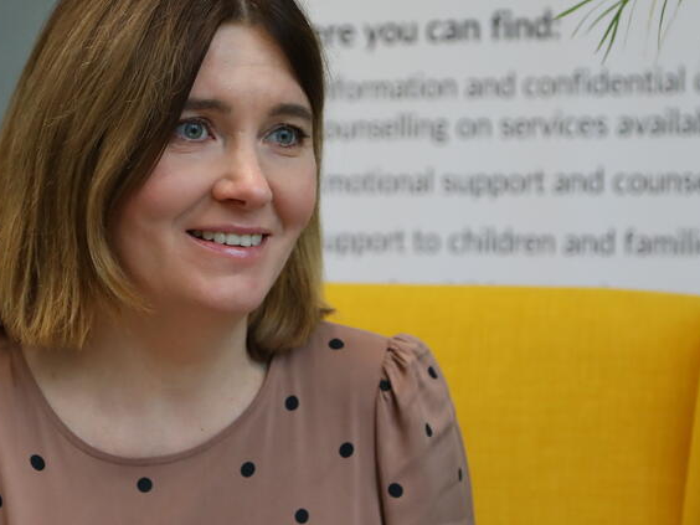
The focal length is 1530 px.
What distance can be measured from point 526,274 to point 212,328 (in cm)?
131

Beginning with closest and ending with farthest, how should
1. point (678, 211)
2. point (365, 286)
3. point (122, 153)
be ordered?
point (122, 153), point (365, 286), point (678, 211)

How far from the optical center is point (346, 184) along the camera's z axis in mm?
2846

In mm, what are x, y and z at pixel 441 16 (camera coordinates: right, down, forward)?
(163, -439, 2761)

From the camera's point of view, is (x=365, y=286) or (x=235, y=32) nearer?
(x=235, y=32)

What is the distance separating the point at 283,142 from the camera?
4.67ft

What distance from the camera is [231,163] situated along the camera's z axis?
1362 millimetres

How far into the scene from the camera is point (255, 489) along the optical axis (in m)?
1.44

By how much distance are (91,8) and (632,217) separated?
143cm

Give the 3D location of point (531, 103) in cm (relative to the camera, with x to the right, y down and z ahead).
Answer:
(32, -28, 268)

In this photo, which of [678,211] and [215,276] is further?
[678,211]

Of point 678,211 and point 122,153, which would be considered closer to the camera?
point 122,153

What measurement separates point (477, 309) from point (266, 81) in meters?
0.61

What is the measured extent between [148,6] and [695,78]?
1424 mm

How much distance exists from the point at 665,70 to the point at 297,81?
51.0 inches

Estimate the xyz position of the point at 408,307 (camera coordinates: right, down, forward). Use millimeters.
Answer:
(75, 57, 1934)

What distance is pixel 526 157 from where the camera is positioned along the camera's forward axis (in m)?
2.68

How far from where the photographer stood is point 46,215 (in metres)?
1.38

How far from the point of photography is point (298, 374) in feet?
5.00

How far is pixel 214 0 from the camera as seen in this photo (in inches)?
53.8

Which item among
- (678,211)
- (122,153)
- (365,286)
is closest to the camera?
(122,153)

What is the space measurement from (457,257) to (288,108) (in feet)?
4.51

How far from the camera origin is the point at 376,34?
281 cm
